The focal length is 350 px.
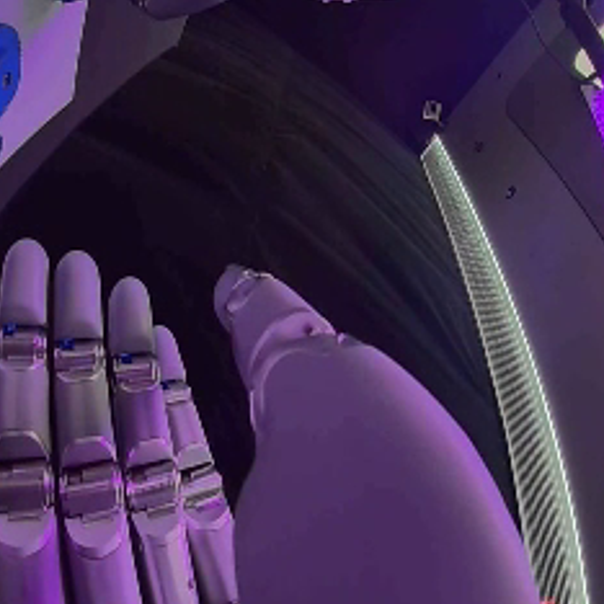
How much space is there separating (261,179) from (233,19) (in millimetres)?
1633

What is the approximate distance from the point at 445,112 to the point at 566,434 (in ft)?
8.120

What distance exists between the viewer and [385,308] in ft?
3.548

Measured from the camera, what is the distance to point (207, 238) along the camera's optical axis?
713 mm

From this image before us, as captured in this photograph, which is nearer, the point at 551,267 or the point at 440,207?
the point at 551,267

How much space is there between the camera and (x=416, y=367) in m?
1.033

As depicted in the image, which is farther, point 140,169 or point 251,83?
point 251,83

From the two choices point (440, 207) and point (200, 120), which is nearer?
point (200, 120)

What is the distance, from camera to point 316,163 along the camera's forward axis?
1356 mm

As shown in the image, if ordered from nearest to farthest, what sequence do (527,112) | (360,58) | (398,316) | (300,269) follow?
(300,269) < (398,316) < (527,112) < (360,58)

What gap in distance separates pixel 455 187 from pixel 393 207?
99.3 centimetres

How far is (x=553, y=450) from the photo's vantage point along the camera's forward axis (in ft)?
3.717

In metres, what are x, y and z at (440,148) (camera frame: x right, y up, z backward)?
(1.151, 1.065, -2.804)

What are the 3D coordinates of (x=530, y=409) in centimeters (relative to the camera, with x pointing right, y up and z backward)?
(98.9, -31.0, -130.0)

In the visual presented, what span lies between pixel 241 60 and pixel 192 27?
27.7 centimetres

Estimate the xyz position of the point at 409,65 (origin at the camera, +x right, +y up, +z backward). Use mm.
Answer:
(893, 1594, -2698)

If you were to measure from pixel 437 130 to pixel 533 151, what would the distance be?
121.1 centimetres

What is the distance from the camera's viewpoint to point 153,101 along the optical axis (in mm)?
897

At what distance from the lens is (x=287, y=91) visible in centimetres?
173.4

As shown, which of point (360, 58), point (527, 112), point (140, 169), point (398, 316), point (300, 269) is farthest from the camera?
point (360, 58)

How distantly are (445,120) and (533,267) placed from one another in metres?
1.746

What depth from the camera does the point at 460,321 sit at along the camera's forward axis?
1553mm

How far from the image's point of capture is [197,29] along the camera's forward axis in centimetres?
154.3
